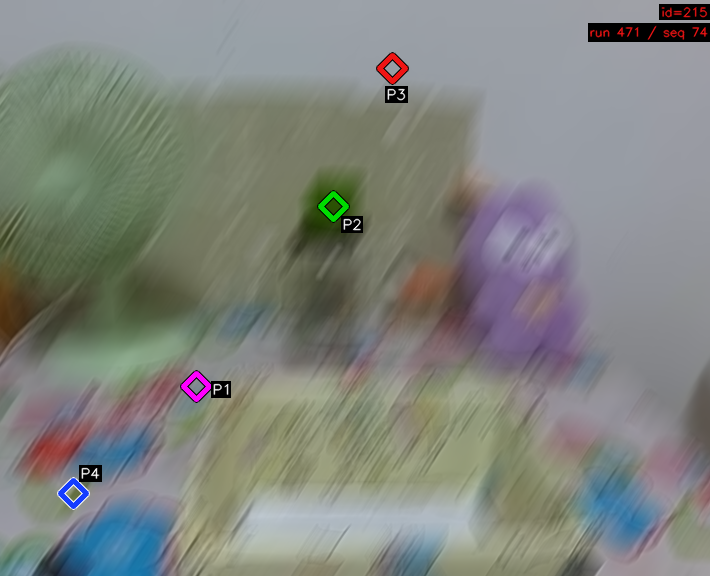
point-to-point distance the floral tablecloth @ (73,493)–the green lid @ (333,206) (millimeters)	364
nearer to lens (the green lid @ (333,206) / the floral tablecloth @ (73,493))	floral tablecloth
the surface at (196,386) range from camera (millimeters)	567
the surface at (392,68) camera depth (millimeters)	689
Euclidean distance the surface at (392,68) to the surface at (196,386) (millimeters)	431
